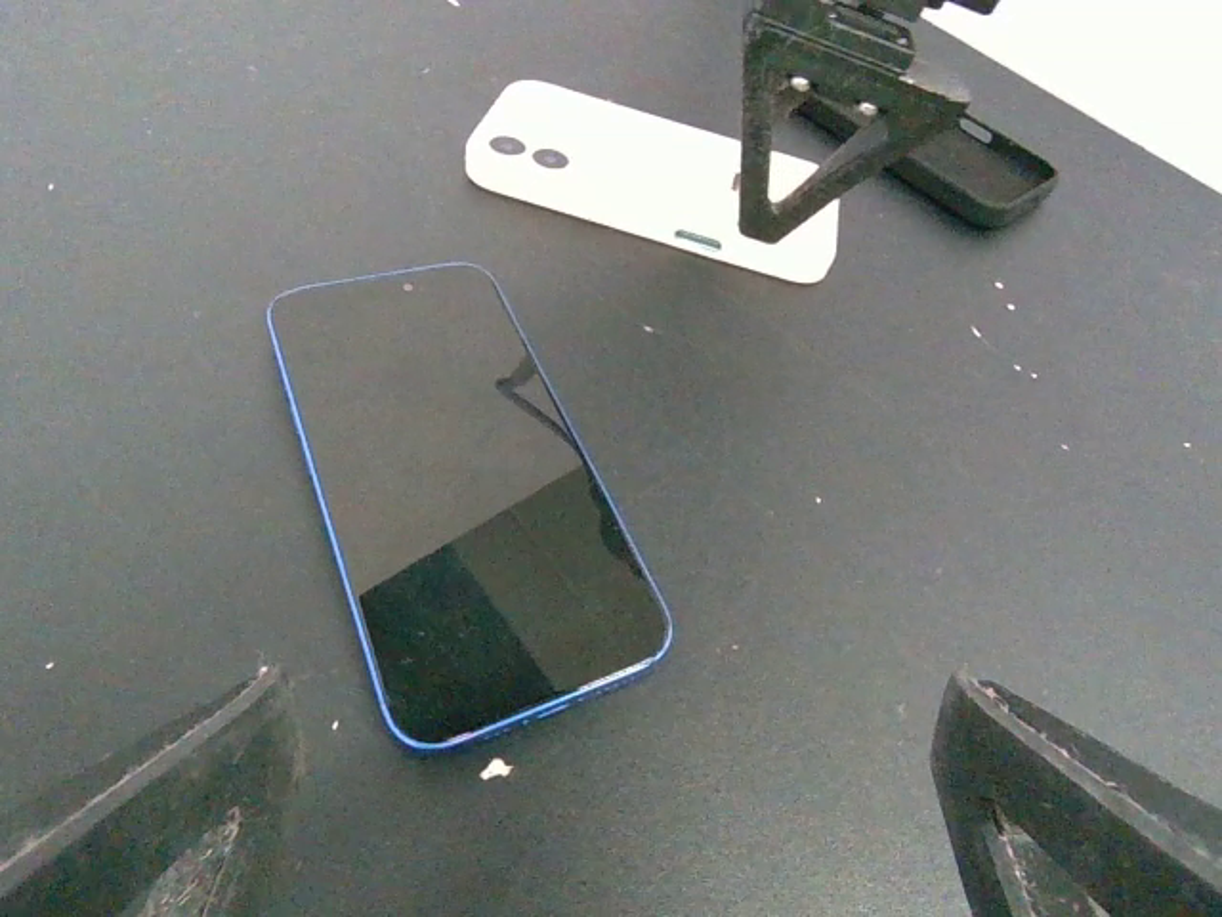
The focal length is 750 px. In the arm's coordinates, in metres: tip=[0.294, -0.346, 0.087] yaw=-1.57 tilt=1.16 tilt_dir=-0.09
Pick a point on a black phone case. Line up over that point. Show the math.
Black phone case: at (974, 170)
Going straight down, the gripper lands at: (542, 862)
Error right in the image: about 0.190 m
Error up in the image: about 0.315 m
Image right, in the arm's axes = (cos(yaw), sin(yaw)) = (cos(-1.57), sin(-1.57)) = (0.001, -1.000)
Image up, in the arm's axes = (-sin(yaw), cos(yaw)) = (1.000, 0.001)
Move = error right * image right + error up * image up = 0.190 * (0.001, -1.000) + 0.315 * (1.000, 0.001) = (0.315, -0.190) m
Goal = tip + move = (0.294, -0.346) + (0.315, -0.190) = (0.609, -0.536) m
Length of the move = sqrt(0.315^2 + (-0.190)^2) = 0.368 m
Lined up before moving (within 0.02 m)? 0.368 >= 0.02, so no
